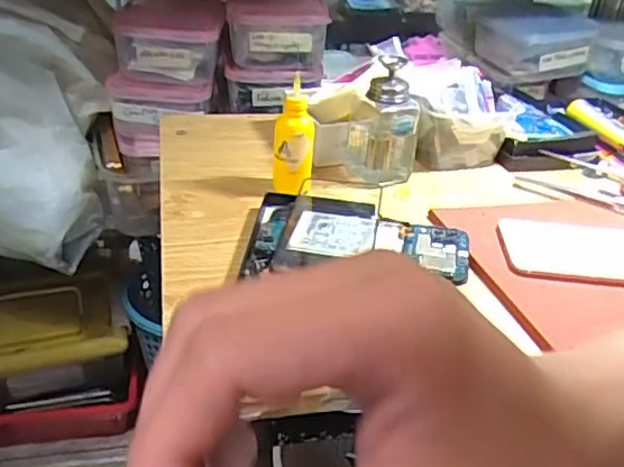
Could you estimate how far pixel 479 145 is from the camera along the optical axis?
0.652 meters

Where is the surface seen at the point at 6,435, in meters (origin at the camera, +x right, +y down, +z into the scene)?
(-0.497, 0.327, 1.020)

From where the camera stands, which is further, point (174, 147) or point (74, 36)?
point (74, 36)

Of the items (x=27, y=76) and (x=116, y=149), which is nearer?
(x=27, y=76)

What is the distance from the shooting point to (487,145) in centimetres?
65.7

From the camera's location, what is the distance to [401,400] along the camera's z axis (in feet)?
0.472

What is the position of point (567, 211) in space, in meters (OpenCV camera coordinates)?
(0.237, -0.020, 0.583)

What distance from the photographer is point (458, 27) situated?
1.020 meters

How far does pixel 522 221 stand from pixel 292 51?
0.408 metres

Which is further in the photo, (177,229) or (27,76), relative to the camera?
(27,76)

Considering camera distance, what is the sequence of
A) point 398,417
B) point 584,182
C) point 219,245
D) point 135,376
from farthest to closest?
1. point 135,376
2. point 584,182
3. point 219,245
4. point 398,417

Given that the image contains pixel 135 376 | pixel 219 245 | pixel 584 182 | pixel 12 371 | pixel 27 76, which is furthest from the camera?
pixel 135 376

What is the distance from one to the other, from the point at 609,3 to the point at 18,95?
883 mm

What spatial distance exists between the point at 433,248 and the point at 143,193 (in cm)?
47.7

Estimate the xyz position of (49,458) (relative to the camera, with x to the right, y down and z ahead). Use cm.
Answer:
(-42.8, 36.7, 102.5)

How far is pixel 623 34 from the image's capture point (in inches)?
33.98

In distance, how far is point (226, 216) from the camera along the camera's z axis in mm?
554

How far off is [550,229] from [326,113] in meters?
0.244

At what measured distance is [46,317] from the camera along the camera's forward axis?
0.989m

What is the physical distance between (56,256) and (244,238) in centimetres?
37.3

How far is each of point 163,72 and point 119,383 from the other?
0.531 metres

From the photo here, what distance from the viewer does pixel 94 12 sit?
97.3 cm

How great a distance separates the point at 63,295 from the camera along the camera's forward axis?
101.4 centimetres
